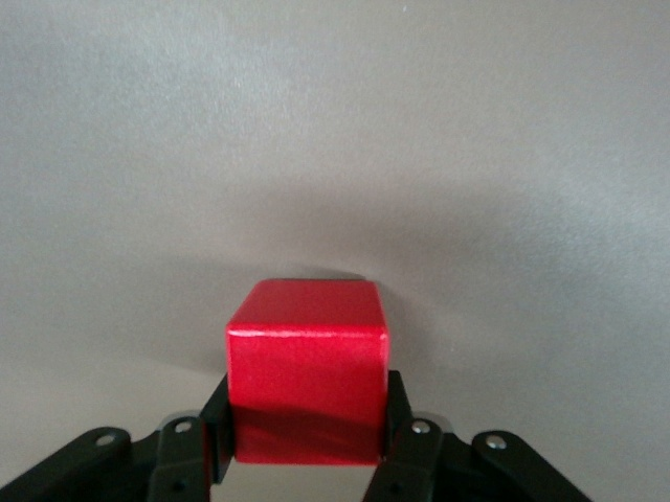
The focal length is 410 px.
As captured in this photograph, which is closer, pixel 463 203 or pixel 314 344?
pixel 314 344

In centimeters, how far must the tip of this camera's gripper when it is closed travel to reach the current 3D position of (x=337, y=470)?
4.9

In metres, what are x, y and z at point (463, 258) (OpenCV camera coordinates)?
(0.052, 0.001, 0.167)

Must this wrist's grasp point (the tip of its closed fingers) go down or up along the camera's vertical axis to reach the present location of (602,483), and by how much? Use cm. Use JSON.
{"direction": "down", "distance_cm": 4.5}

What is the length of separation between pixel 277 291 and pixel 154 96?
0.09 m

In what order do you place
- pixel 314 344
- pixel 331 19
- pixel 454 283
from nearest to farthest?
pixel 314 344 < pixel 331 19 < pixel 454 283

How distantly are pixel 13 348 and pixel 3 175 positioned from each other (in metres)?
0.08

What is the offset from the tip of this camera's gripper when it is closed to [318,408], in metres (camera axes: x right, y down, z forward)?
(0.004, -0.015, -0.038)

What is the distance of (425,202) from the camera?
0.533 feet

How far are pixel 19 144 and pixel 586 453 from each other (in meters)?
0.28

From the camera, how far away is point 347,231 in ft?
0.55

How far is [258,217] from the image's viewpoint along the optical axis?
6.55 inches

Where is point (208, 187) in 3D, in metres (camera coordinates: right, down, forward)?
(-0.052, -0.027, 0.164)

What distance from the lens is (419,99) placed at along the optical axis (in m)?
0.15

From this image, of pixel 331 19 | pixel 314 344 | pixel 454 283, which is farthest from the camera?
pixel 454 283

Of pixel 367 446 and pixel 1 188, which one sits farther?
pixel 1 188

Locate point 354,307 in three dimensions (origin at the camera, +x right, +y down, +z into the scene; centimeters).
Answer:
(0.5, 1.8, 13.7)

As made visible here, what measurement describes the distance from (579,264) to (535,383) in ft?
0.18

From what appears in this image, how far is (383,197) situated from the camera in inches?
6.41

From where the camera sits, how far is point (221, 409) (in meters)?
0.13

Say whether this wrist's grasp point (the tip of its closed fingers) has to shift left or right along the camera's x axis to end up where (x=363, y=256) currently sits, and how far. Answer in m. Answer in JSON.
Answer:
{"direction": "right", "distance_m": 0.021}

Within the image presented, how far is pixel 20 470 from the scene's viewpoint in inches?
7.80

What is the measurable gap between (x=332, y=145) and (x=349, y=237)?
0.122ft

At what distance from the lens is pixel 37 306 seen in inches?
7.03

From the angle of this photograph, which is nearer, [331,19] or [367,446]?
[367,446]

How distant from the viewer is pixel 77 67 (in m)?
0.16

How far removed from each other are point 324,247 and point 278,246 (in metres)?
0.02
